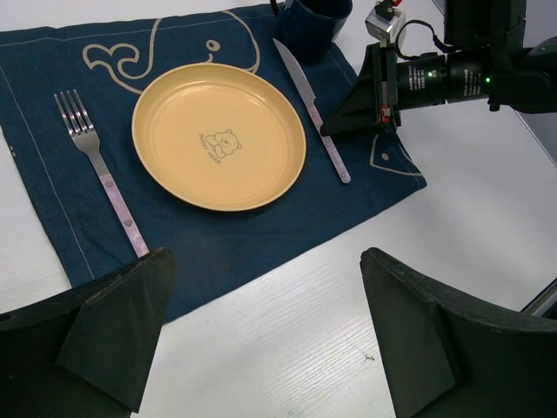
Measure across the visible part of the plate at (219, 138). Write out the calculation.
Actual size ≈ 19.6 cm
Edges: (135, 109), (303, 165)
Size in pixels = √((303 - 135)² + (165 - 109)²) = 177 px
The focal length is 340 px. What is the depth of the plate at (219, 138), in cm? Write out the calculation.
Distance from the camera = focal length · actual size / size in pixels = 340 · 19.6 / 177 = 37.6 cm
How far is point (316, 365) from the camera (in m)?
0.35
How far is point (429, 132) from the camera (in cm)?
53.8
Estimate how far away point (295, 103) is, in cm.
47.2
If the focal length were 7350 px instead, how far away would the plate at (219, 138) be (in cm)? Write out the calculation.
Distance from the camera = focal length · actual size / size in pixels = 7350 · 19.6 / 177 = 813.9 cm
